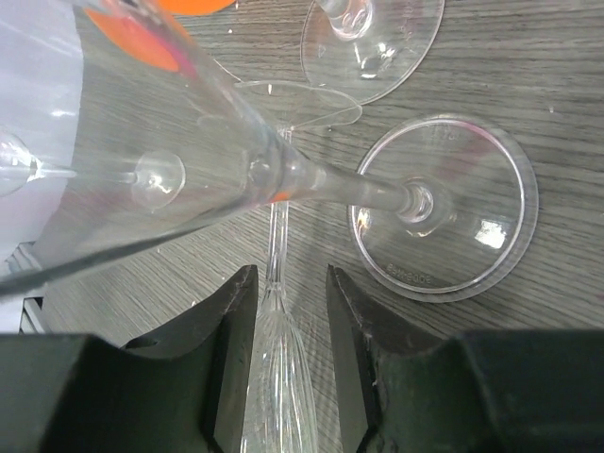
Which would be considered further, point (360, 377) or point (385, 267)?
point (385, 267)

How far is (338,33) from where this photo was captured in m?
0.166

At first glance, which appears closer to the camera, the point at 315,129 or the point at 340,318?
the point at 340,318

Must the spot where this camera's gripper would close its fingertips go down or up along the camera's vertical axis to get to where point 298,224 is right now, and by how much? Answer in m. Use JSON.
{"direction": "up", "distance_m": 0.021}

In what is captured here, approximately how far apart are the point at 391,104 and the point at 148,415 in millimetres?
138

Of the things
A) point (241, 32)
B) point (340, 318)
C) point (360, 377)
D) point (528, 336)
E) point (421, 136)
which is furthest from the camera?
point (241, 32)

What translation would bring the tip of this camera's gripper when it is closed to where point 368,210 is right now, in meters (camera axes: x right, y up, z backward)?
(0.032, 0.026, -0.004)

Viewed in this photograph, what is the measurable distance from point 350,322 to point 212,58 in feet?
0.653

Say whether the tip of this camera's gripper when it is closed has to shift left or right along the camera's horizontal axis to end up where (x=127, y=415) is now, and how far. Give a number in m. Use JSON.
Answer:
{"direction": "left", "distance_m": 0.017}

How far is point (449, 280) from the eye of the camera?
0.131m

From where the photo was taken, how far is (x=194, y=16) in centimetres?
24.4

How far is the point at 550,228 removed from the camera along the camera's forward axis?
0.112m

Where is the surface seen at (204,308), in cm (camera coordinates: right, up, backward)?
(-2.5, -2.1, -9.9)

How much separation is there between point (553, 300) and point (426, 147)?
66mm

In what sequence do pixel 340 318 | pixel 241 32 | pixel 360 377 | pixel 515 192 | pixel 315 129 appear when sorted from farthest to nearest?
pixel 241 32 → pixel 315 129 → pixel 515 192 → pixel 340 318 → pixel 360 377

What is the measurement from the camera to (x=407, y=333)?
80 mm

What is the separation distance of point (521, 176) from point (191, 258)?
185 mm

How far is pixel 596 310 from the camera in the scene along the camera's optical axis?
0.342 feet

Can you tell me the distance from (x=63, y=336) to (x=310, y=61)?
6.71 inches

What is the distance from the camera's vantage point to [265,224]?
0.193 m

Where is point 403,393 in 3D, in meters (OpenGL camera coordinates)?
(0.015, -0.022, -0.051)

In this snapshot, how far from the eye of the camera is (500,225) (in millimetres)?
121

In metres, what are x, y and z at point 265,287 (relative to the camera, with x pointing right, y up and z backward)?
(-0.016, -0.029, -0.190)

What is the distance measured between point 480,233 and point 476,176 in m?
0.020

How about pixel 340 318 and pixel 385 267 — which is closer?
pixel 340 318

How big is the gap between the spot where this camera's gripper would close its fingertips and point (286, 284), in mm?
33

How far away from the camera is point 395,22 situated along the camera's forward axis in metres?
0.147
